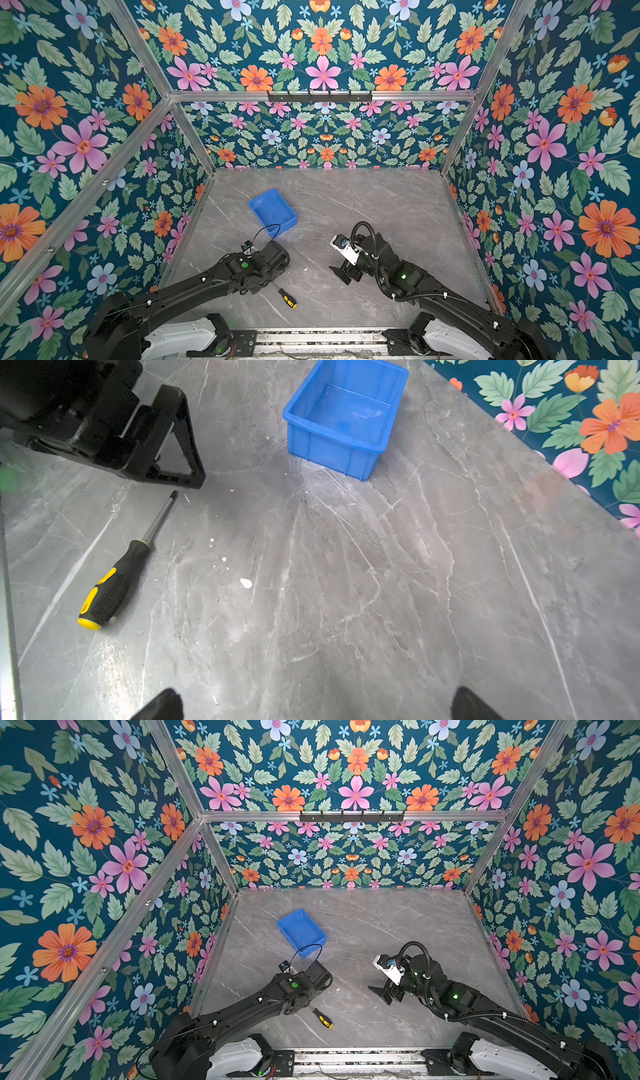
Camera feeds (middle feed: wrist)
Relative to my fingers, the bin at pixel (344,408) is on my right.
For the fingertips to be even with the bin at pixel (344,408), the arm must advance 43.7 cm.
